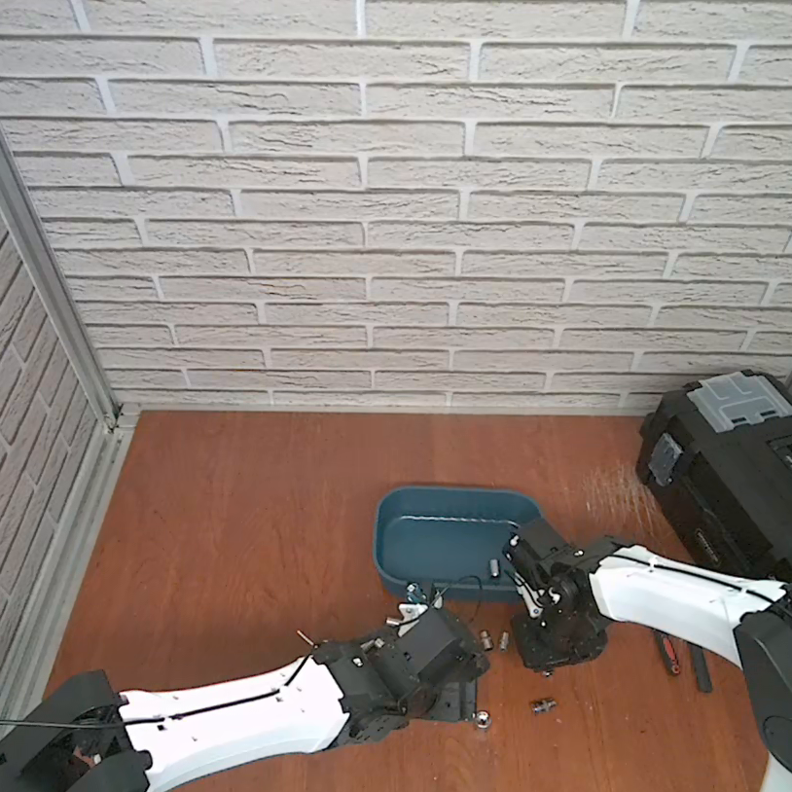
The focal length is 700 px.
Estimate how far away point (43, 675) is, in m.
0.939
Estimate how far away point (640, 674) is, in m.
0.937
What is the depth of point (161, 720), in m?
0.472
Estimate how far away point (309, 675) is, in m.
0.576
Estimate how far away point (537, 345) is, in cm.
117.0
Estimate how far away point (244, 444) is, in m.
1.185
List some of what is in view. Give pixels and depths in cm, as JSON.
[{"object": "black grey toolbox", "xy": [731, 459], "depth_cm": 95.4}]
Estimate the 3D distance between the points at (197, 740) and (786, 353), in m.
1.105
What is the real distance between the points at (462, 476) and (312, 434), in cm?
26.7
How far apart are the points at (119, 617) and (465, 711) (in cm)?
52.0
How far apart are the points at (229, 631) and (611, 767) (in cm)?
52.3
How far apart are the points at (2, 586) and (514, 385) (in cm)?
84.5
